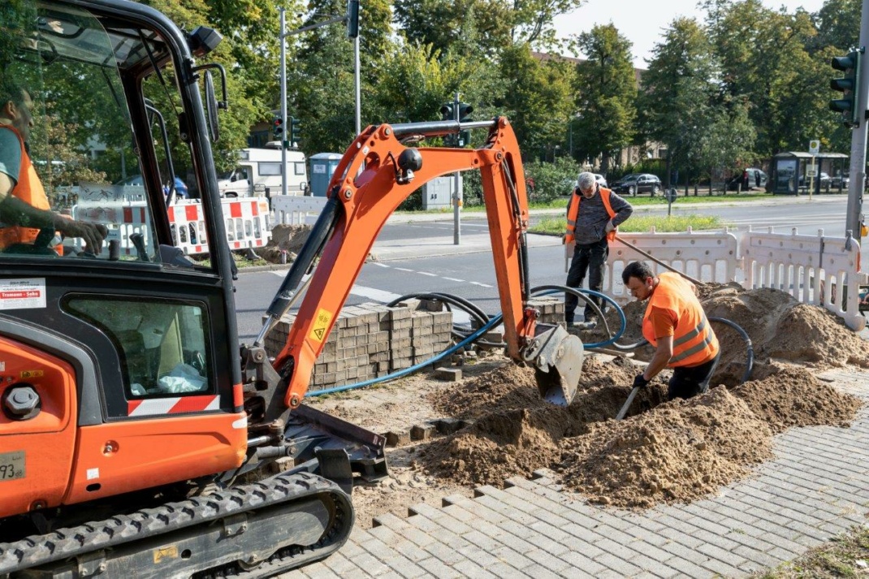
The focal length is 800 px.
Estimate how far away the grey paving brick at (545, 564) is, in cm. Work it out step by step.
Edge pixels: (526, 570), (568, 570)
True size ~ 23.6 cm
Size in pixels = 568 - 526 = 42 px
Distance = focal length * true size / size in pixels = 800 * 23.6 / 42 = 449.5 cm
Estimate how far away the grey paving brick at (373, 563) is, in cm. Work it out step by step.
Edge pixels: (352, 559), (389, 571)
True size ~ 21.7 cm
Size in pixels = sqrt((389 - 352)**2 + (571 - 559)**2) = 39 px
Distance = focal length * true size / size in pixels = 800 * 21.7 / 39 = 445.1 cm
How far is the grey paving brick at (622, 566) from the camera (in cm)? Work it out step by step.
Edge pixels: (598, 556), (636, 576)
True size ~ 23.4 cm
Size in pixels = sqrt((636 - 598)**2 + (576 - 556)**2) = 43 px
Distance = focal length * true size / size in pixels = 800 * 23.4 / 43 = 435.3 cm
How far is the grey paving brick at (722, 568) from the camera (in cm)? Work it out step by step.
Edge pixels: (706, 575), (746, 575)
True size ~ 21.2 cm
Size in pixels = 746 - 706 = 40 px
Distance = focal length * true size / size in pixels = 800 * 21.2 / 40 = 424.0 cm
